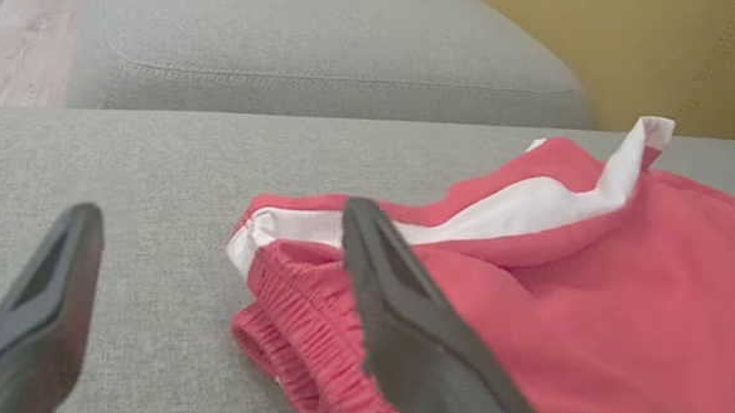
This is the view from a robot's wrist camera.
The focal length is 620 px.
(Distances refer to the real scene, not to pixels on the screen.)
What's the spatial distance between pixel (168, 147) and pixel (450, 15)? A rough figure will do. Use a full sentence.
The actual distance between pixel (168, 147) and pixel (450, 15) is close to 20 in.
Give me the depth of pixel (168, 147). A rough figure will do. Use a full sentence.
Along the camera's viewing axis, pixel (168, 147) is 14 in out.
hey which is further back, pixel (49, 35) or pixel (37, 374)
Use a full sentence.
Out of pixel (49, 35) and pixel (37, 374), the one further from the camera is pixel (49, 35).
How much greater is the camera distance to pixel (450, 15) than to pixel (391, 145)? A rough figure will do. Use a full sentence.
Pixel (450, 15) sits deeper in the scene than pixel (391, 145), by 14 in.
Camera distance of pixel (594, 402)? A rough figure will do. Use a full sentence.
The depth at pixel (594, 402) is 8 in.
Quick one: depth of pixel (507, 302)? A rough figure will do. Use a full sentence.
The z-distance from the camera to pixel (507, 302) is 9 in.
